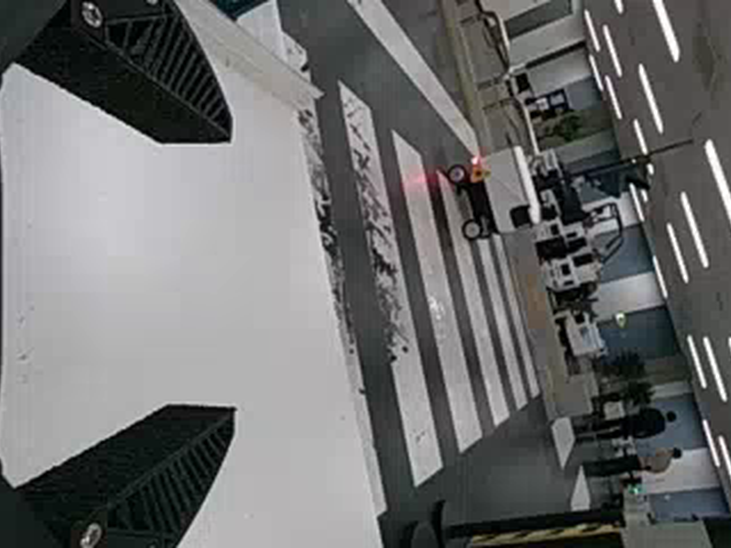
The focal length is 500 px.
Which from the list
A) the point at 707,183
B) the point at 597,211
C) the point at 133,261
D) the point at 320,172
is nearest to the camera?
the point at 133,261

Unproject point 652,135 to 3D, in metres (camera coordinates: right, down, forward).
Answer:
(5.280, -2.557, 8.604)

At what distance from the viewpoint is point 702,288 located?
8.112 metres

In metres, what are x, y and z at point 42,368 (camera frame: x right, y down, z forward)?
(-0.204, 0.060, 0.336)

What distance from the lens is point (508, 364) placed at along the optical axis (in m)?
4.833

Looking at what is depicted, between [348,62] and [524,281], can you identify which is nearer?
[348,62]

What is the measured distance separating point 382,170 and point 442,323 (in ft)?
3.649

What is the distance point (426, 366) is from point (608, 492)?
966.7cm

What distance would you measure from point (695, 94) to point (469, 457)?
529.1 centimetres

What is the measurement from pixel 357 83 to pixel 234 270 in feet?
9.583

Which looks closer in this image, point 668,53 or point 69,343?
point 69,343

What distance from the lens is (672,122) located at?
6.951 metres

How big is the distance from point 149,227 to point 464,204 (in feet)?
15.692

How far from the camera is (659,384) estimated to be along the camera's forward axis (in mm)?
12325

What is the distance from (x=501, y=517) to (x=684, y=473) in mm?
11374

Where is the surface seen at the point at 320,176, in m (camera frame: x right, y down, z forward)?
(-0.205, -0.462, 2.390)

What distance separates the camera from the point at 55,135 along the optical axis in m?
0.393

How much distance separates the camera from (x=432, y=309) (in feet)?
10.888

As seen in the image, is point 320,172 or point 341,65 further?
point 341,65

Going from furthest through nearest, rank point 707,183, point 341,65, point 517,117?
point 517,117
point 707,183
point 341,65

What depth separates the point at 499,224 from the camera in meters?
4.469

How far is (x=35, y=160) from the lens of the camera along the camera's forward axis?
14.71 inches

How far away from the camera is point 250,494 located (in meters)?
0.459
